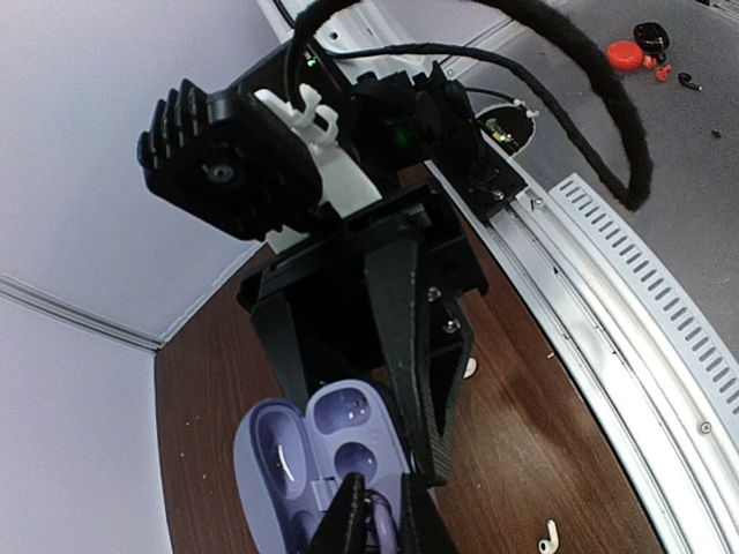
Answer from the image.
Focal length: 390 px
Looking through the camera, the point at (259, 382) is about 0.534 meters away.
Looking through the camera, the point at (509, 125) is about 0.444 meters away.
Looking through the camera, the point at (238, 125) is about 0.084 meters away.
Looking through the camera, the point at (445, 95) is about 0.338 meters away.
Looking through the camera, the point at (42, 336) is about 0.583 meters away.
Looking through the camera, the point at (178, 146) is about 0.083 meters away.
